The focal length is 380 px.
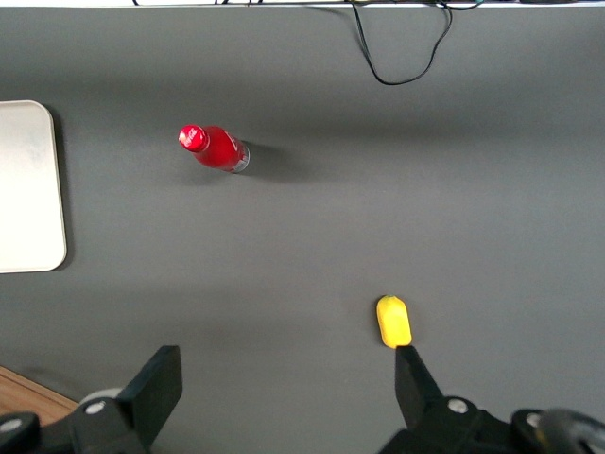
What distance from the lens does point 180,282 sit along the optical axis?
619mm

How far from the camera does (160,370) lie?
0.123m

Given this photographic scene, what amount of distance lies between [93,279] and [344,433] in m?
0.495

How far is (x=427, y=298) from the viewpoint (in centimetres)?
61.9

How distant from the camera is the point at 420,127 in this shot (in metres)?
0.592

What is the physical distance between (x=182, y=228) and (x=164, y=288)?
0.104 meters

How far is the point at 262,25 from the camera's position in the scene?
1.903 ft

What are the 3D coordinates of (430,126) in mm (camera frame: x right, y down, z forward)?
(193, -155, 593)

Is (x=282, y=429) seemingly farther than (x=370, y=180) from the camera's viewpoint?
Yes

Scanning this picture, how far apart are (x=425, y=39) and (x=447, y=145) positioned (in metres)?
0.165

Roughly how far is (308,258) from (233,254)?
0.122 meters

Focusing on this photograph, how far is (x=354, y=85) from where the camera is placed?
0.587 metres

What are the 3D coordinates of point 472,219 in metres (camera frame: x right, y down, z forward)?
(0.264, -0.007, 0.606)

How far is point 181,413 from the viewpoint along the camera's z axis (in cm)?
65.9

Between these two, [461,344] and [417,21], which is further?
[461,344]

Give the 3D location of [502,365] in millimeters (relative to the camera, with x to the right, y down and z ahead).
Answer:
(324, 236, 631)

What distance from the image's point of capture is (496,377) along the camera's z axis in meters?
0.633

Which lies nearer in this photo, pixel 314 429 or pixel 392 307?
pixel 392 307

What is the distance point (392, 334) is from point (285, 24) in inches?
20.08

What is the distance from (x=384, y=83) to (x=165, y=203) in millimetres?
395

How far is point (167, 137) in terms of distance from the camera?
23.54 inches
